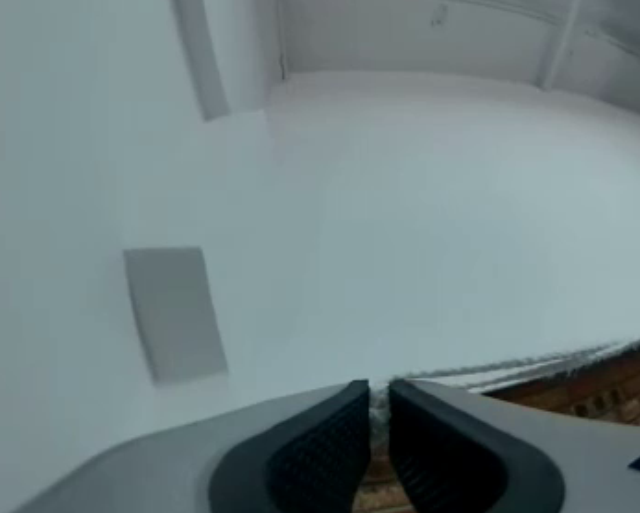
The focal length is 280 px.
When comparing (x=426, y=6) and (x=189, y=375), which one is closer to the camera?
(x=189, y=375)

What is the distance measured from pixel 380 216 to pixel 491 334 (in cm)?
40.2

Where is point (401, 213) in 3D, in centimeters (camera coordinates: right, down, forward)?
(21.9, -11.9, 72.8)

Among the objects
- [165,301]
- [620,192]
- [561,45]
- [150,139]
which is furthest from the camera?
[561,45]

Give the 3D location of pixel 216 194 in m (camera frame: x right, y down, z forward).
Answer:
(-0.256, -0.149, 0.676)

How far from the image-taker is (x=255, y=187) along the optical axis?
0.81 meters

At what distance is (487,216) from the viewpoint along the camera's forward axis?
69.4cm

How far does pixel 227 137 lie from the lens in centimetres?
73.1

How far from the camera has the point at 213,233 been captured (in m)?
0.65

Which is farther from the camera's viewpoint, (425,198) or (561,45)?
(561,45)

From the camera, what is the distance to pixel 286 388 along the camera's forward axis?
1.635 feet

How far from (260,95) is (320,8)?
2.208ft

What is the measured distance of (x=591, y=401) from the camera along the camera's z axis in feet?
1.53

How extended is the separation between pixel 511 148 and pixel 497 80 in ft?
3.05

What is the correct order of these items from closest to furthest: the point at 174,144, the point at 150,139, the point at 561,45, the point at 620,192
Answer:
the point at 150,139 → the point at 174,144 → the point at 620,192 → the point at 561,45

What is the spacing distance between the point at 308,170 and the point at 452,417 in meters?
0.86

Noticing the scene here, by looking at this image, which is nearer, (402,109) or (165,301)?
(165,301)

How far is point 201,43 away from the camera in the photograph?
1.935 feet

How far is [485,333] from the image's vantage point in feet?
1.67

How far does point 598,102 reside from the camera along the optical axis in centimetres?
128.3

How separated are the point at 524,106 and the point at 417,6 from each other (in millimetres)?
819

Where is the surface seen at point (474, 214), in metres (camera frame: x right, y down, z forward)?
(0.435, -0.117, 0.703)

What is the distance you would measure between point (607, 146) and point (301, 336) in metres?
1.72
